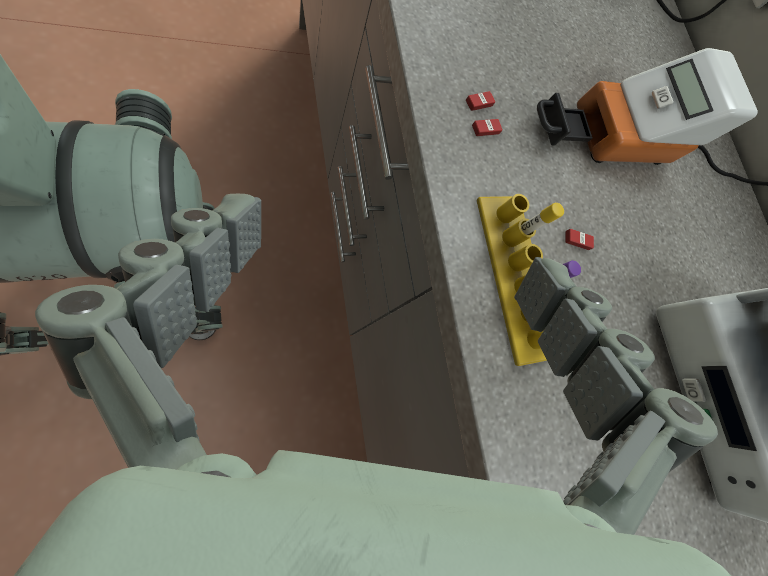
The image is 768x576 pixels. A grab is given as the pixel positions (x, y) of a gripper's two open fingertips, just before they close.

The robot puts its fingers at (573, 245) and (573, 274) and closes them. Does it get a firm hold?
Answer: No

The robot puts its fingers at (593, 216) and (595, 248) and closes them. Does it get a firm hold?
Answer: No

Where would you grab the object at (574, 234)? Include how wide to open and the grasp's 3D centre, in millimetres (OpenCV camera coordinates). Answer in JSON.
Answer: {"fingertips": [[577, 227], [577, 254]], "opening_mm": 39, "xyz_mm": [249, -61, 441]}

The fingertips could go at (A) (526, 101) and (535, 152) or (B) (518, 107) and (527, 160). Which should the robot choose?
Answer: A

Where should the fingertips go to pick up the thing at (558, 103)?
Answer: [[530, 99], [548, 156]]

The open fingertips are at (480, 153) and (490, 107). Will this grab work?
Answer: No

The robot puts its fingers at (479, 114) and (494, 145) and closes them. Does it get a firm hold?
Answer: Yes

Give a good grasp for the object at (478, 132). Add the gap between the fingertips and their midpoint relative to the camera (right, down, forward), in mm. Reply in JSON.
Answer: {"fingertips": [[480, 116], [491, 143]], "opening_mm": 39, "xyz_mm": [132, -205, 443]}

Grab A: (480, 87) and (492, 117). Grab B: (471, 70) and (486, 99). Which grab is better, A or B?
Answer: A

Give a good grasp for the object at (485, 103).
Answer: [[472, 90], [486, 115]]

